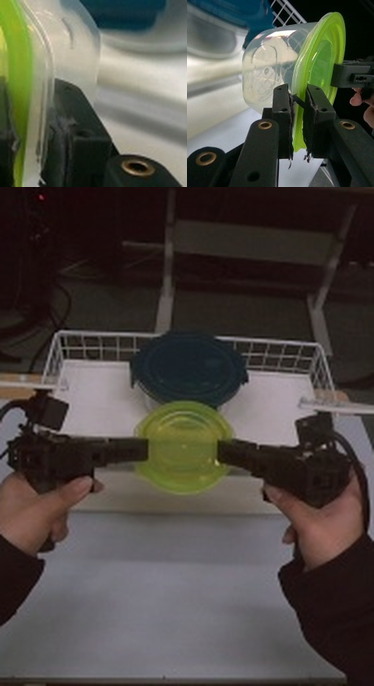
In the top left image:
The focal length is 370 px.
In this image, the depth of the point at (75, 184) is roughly 79 mm.
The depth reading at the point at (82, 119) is 87 mm.
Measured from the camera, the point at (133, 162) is 77 mm away.
